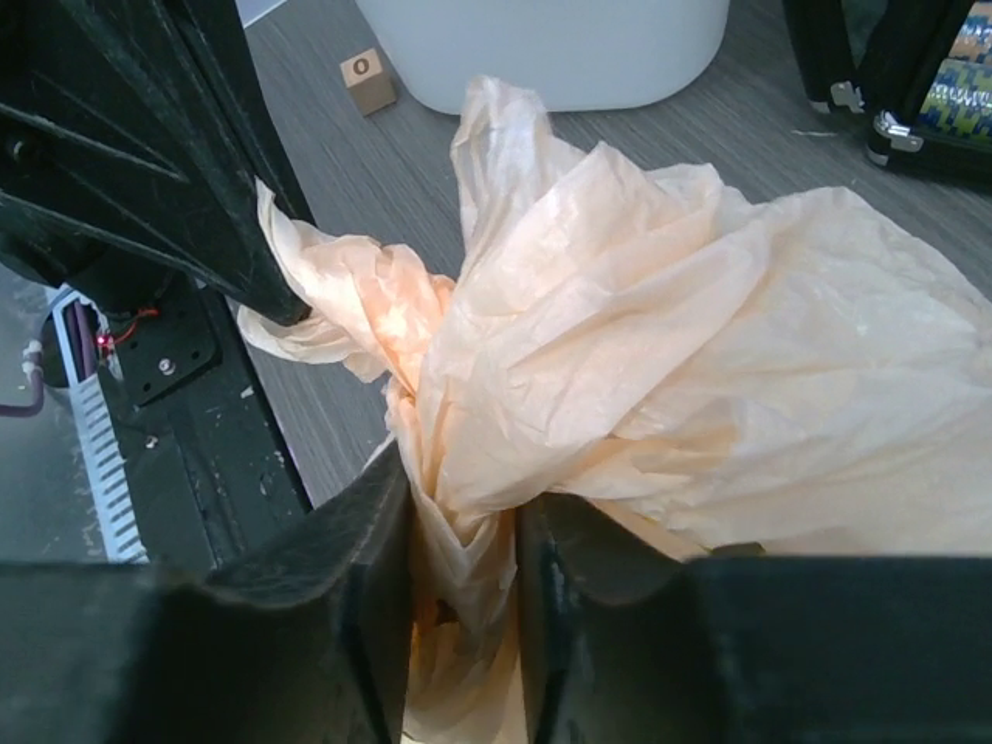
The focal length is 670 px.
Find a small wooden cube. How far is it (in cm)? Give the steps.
Location: (368, 81)
Opposite edges: (355, 56), (382, 108)
Size in pixels = √((382 − 355)² + (108 − 56)²) = 59 px
True size ≈ 4.2 cm
Depth = focal length × true size ÷ size in pixels = 670 × 4.2 ÷ 59 = 47.7 cm
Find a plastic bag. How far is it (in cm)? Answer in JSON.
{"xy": [701, 357], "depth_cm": 11.4}
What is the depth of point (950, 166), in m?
0.35
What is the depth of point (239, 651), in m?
0.05
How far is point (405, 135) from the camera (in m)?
0.50
